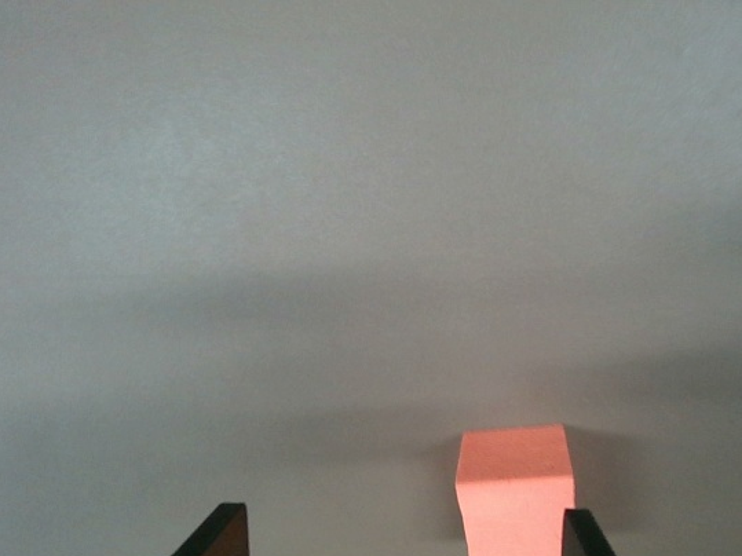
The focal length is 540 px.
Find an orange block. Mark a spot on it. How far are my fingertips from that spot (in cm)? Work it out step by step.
Where the fingertips would meet: pixel (405, 537), depth ≈ 16.4 cm
Orange block: pixel (515, 489), depth ≈ 25.7 cm
Ahead = object depth − fingertip depth = 25.7 − 16.4 = 9.3 cm
Right of the fingertips ≈ 4.7 cm
Down from the fingertips ≈ 1.1 cm
Distance = √(ahead² + right² + down²) = √(9.3² + 4.7² + 1.1²) = 10.5 cm
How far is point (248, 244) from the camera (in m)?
0.305
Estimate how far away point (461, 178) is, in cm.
27.8
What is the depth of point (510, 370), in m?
0.302
